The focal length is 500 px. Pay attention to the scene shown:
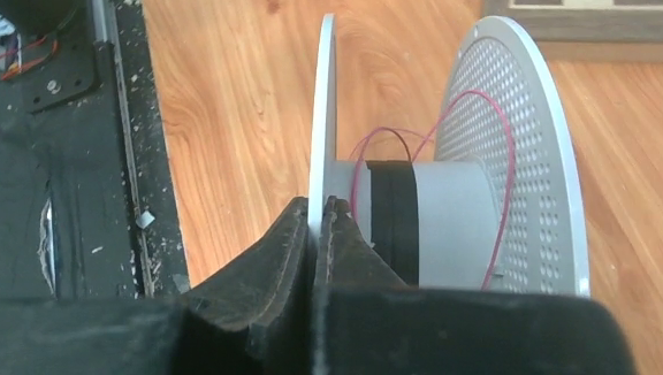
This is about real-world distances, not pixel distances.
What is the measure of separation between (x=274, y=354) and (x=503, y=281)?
0.12 m

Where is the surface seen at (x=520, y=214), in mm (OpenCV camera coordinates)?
(58, 8, 151)

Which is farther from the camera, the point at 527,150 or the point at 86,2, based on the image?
the point at 86,2

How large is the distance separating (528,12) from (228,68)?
0.23 m

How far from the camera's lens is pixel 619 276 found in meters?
0.29

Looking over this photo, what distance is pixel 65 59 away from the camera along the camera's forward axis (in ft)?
1.40

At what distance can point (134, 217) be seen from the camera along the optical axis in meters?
0.38

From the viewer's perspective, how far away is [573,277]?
4.71 inches

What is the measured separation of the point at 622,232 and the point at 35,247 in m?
0.41

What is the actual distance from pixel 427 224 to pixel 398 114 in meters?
0.18

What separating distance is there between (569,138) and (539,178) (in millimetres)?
17

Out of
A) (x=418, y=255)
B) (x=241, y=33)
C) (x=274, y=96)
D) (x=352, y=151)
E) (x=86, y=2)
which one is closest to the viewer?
(x=418, y=255)

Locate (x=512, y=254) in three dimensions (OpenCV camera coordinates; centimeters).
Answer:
(5.7, 2.1, 15.7)

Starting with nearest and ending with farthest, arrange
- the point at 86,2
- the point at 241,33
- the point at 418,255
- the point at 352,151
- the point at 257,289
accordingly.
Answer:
the point at 257,289, the point at 418,255, the point at 352,151, the point at 241,33, the point at 86,2

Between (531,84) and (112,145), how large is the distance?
0.35 m

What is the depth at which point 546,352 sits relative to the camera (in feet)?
0.10

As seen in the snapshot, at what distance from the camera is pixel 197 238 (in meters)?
0.35

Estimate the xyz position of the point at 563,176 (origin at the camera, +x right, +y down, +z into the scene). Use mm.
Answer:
(58, -3, 122)

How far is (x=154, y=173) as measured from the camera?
39.5 cm

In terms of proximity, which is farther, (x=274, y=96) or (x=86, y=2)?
(x=86, y=2)

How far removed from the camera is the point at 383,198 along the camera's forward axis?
0.18 metres

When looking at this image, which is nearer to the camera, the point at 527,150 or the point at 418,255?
the point at 527,150

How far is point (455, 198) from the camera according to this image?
0.18 meters
